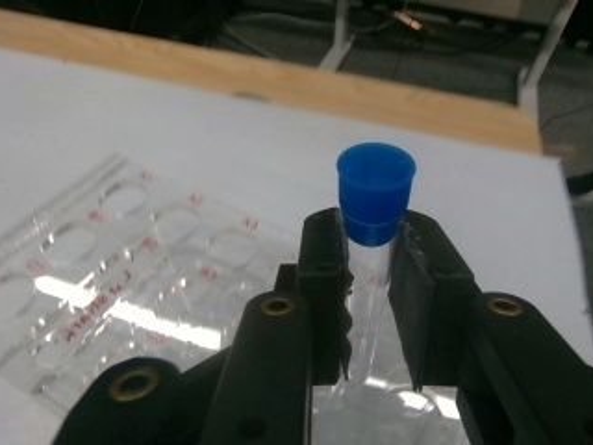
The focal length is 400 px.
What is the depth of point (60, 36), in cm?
40.5
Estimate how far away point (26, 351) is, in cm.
17.6
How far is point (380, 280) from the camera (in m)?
0.091
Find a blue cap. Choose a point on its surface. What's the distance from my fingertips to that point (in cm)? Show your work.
Where the fingertips would meet: pixel (359, 245), depth ≈ 11.2 cm
Blue cap: pixel (375, 165), depth ≈ 6.9 cm
Forward = object depth − fingertip depth = 6.9 − 11.2 = -4.3 cm
Right of the fingertips ≈ -0.1 cm
Down from the fingertips ≈ -1.6 cm
Straight-line distance = √(forward² + right² + down²) = √((-4.3)² + (-0.1)² + (-1.6)²) = 4.6 cm
